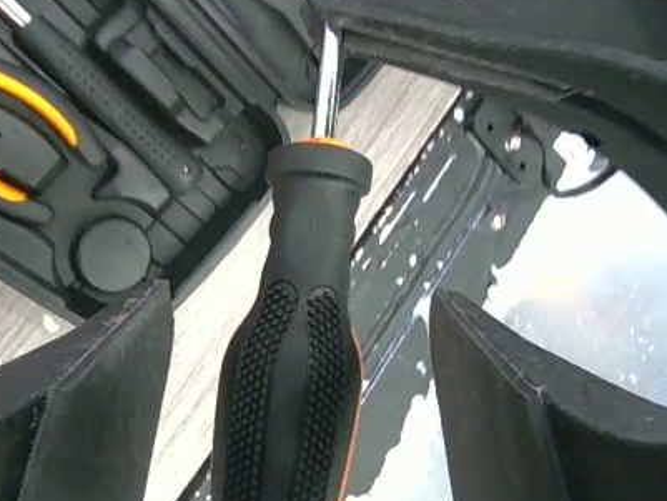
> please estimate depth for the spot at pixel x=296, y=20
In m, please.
0.351 meters.
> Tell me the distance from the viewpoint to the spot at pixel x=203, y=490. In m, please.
0.369 meters.
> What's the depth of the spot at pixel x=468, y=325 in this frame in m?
0.116 meters.
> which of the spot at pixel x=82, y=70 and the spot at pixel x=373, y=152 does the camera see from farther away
The spot at pixel x=373, y=152.
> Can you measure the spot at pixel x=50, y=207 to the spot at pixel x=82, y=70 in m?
0.064 meters.
